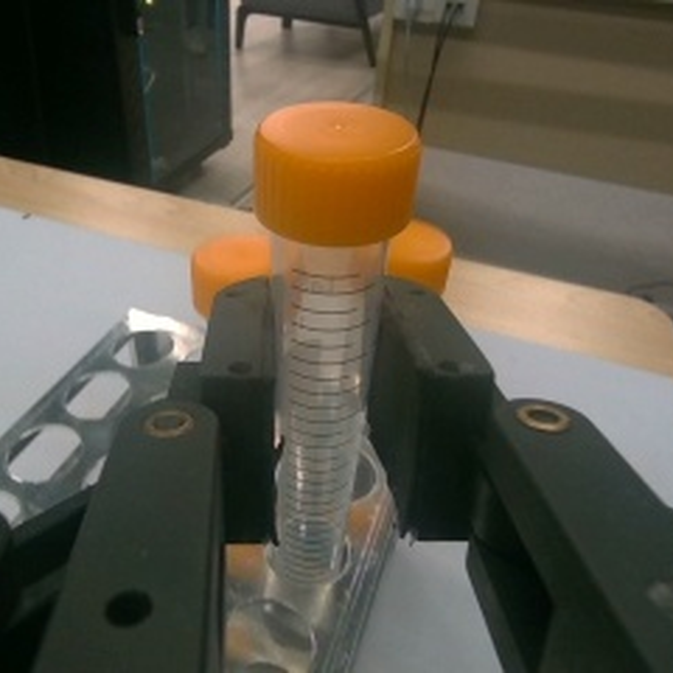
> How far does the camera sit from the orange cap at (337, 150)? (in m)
0.064 m
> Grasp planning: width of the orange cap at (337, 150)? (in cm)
1.8 cm
